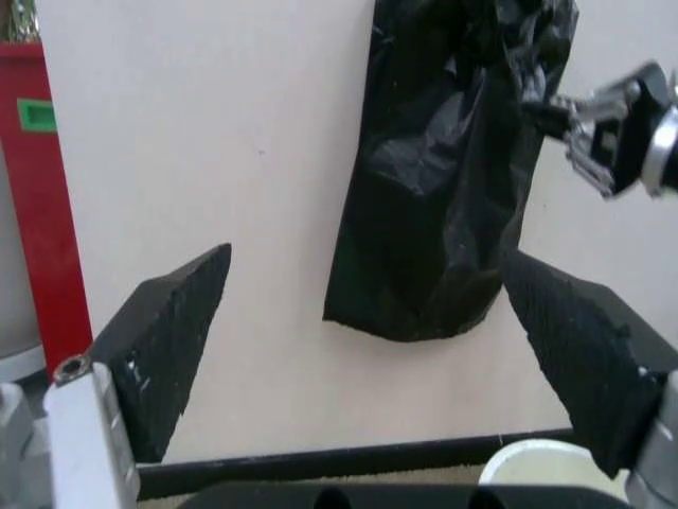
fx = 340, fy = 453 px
Along the viewing direction, how far away is the bag at (445,171)? Answer: 0.484 m
Along the viewing direction, how far away is pixel (375,266)? Answer: 0.527 m
Along the viewing direction, how far away is pixel (529,173)? Answer: 0.533 m
